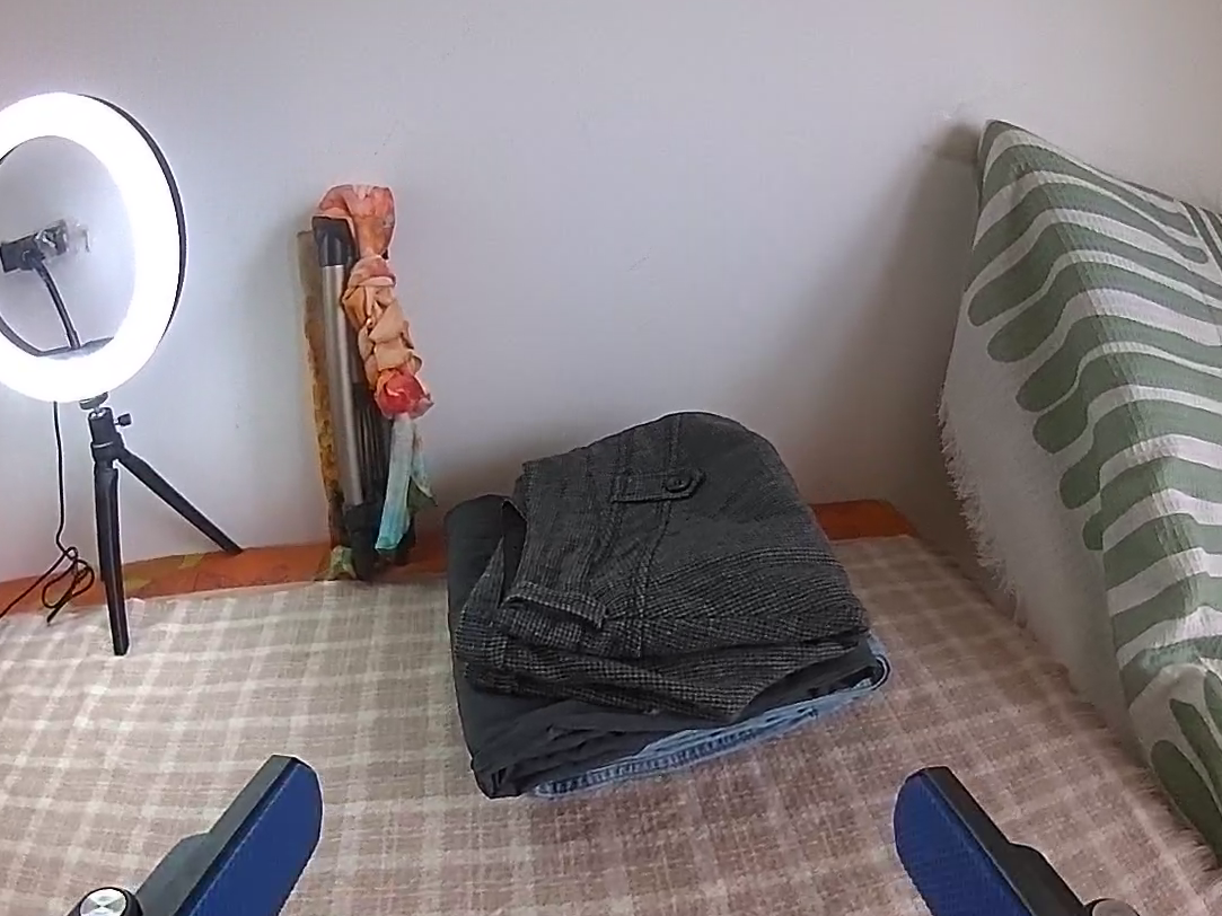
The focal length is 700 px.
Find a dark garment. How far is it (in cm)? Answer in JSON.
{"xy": [674, 578], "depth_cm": 38.9}
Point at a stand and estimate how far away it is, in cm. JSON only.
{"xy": [103, 431], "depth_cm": 48.7}
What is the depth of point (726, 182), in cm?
52.9
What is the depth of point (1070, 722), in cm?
41.7
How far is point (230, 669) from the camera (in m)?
0.48
